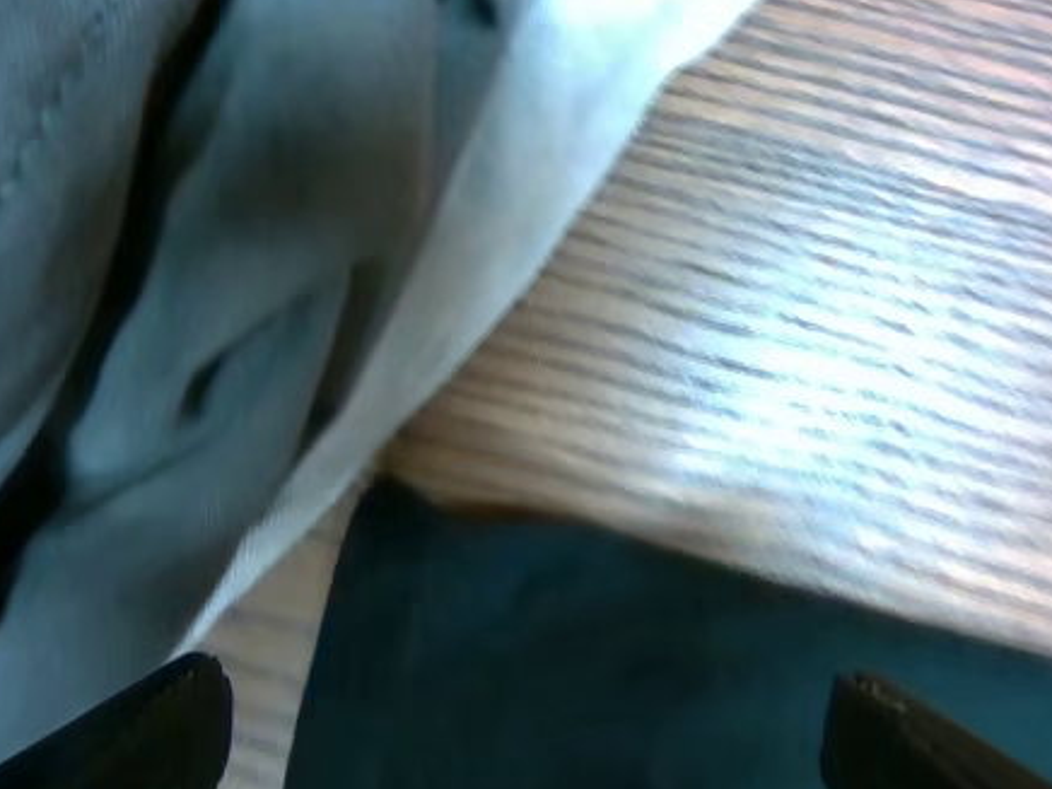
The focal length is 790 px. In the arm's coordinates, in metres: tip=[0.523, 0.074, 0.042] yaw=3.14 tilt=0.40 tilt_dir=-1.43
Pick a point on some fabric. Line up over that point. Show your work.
Fabric: pixel (568, 688)
Going straight down, the gripper lands at: (541, 592)
Error right in the picture ≈ 0.005 m
Error up in the picture ≈ -0.018 m
Picture right, in the arm's axes = (cos(yaw), sin(yaw)) = (cos(3.14), sin(3.14)) = (-1.000, 0.002)
Picture up, in the arm's axes = (-sin(yaw), cos(yaw)) = (-0.002, -1.000)
Move = error right × picture right + error up × picture up = 0.005 × (-1.000, 0.002) + (-0.018) × (-0.002, -1.000) = (-0.005, 0.018) m
Goal = tip + move = (0.523, 0.074) + (-0.005, 0.018) = (0.518, 0.092) m
Distance to move = √((-0.005)² + 0.018²) = 0.019 m
Lined up before moving (within 0.02 m)? 0.019 < 0.02, so yes
